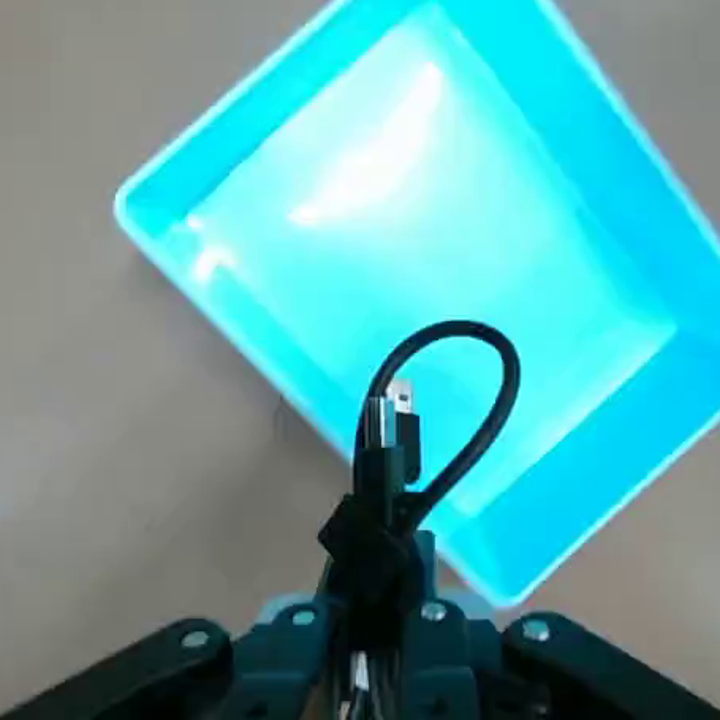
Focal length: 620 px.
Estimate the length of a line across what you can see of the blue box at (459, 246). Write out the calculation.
Physical size ≈ 32.5 cm
Edge pixels: (280, 50), (662, 468)
Apparent size = √((662 - 280)² + (468 - 50)²) = 566 px
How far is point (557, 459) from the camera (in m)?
0.450
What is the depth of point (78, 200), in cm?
38.8
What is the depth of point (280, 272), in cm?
41.2
